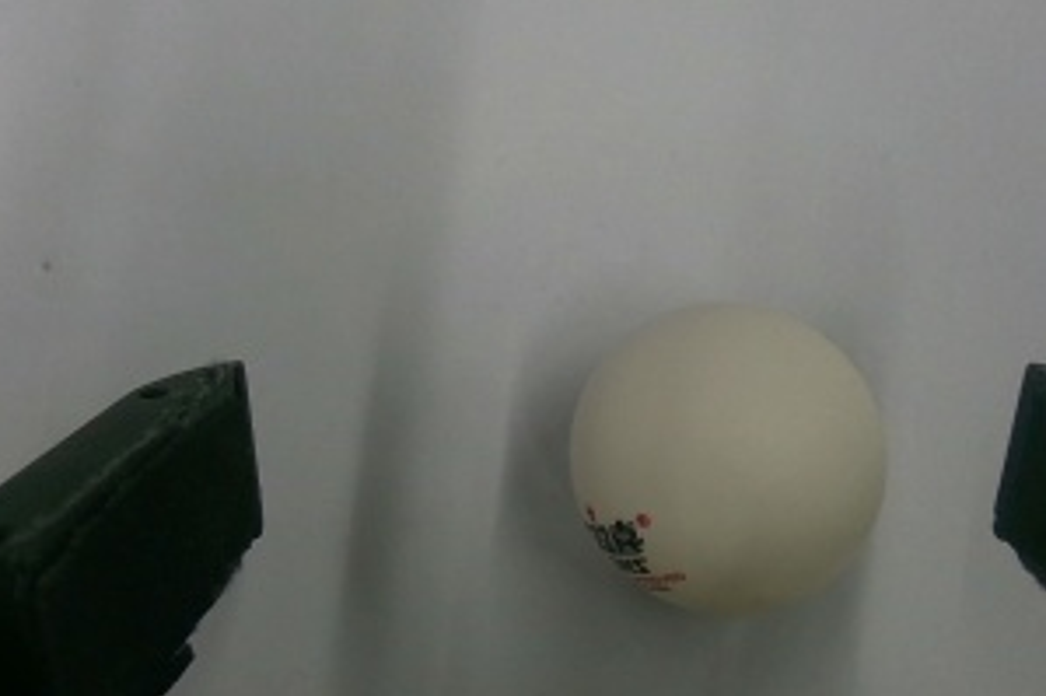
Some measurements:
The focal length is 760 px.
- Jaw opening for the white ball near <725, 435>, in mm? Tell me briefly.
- 38 mm
